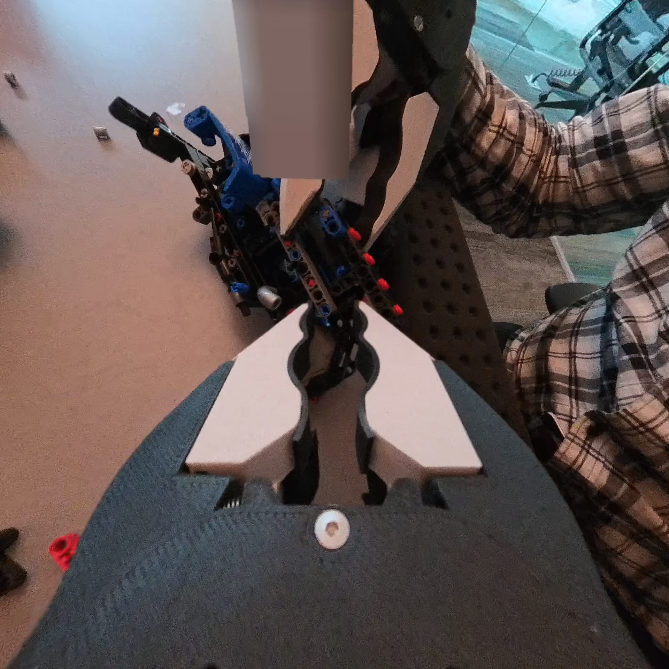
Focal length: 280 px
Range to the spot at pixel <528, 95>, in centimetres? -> 224 cm
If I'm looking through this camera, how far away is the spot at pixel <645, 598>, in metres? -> 0.27 m
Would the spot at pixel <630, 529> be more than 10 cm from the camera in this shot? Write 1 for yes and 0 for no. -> 1
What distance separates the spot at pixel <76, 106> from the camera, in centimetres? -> 22 cm
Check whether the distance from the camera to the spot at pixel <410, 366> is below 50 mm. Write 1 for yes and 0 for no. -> 0
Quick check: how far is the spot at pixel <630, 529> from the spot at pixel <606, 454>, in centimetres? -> 6 cm
